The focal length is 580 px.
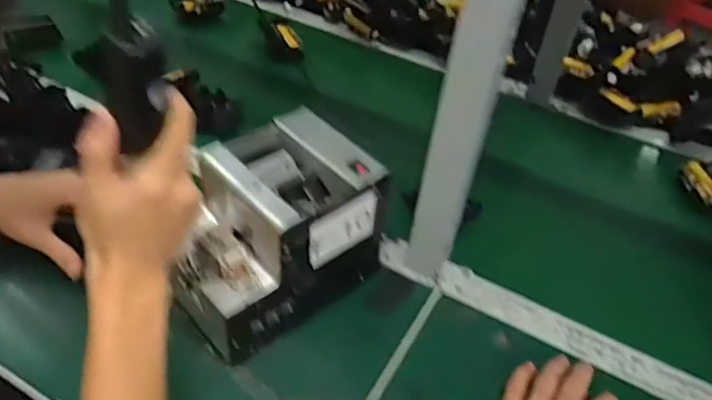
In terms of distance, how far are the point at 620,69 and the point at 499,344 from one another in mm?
558

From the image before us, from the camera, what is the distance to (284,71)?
3.144ft

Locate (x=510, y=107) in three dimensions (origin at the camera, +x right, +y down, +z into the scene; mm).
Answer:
(254, -153, 958)

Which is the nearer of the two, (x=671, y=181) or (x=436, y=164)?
(x=436, y=164)

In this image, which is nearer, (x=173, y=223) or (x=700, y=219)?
(x=173, y=223)

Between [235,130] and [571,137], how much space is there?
0.517m

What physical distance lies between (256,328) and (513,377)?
0.774 feet

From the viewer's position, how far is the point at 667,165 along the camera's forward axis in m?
0.840

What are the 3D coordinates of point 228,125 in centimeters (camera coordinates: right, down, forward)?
(-17.9, -10.5, 81.8)

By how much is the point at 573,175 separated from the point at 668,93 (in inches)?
7.47

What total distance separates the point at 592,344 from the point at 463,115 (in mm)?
276

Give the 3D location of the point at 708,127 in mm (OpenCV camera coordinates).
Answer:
(519, -107, 858)

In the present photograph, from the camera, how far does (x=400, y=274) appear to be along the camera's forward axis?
24.84 inches

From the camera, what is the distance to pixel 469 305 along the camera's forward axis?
607 millimetres

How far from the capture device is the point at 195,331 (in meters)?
0.542

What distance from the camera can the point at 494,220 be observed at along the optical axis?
71.6 cm

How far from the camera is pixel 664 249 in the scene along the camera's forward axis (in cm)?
69.0

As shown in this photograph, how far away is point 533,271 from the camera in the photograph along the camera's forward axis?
0.705 m

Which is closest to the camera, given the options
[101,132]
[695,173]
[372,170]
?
[101,132]

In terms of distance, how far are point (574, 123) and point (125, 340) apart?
0.741 metres

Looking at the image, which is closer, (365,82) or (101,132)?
(101,132)

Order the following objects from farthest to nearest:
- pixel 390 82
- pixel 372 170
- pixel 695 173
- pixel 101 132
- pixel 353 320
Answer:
pixel 390 82
pixel 695 173
pixel 353 320
pixel 372 170
pixel 101 132

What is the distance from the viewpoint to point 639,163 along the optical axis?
0.874 meters
